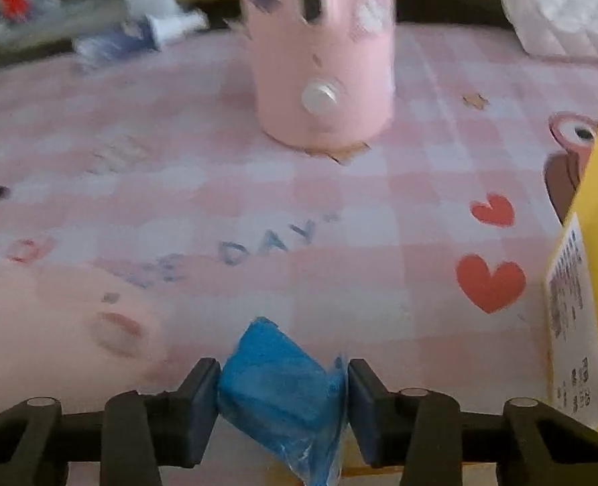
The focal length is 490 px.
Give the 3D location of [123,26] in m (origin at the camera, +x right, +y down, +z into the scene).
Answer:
(-0.151, -0.190, 0.390)

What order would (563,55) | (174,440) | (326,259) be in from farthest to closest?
(563,55)
(326,259)
(174,440)

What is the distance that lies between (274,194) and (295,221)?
2.5 centimetres

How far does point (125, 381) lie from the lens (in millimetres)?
161

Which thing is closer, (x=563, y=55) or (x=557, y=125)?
(x=557, y=125)

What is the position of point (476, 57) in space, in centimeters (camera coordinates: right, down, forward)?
(14.4, -14.9, 36.6)

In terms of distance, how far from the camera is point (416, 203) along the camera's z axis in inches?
10.17

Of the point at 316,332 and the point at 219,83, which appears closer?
the point at 316,332

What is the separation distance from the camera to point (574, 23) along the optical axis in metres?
0.33

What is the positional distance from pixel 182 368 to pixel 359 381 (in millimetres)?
110

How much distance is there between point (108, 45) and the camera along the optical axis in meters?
0.39

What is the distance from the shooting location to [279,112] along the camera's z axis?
0.928 feet

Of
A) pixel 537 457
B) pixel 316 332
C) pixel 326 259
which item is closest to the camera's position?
pixel 537 457

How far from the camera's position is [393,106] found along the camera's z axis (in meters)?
0.32

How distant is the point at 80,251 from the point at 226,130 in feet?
0.40

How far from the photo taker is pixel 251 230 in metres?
0.25

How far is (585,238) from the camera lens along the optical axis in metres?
0.17

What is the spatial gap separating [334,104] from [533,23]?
216 mm

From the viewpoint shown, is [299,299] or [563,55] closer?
[299,299]

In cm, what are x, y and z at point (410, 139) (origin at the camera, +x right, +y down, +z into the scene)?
(6.8, -6.3, 29.5)

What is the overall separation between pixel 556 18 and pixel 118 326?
37.4 cm

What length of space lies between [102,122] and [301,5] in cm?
18.7

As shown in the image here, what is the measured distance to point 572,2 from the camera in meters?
0.34
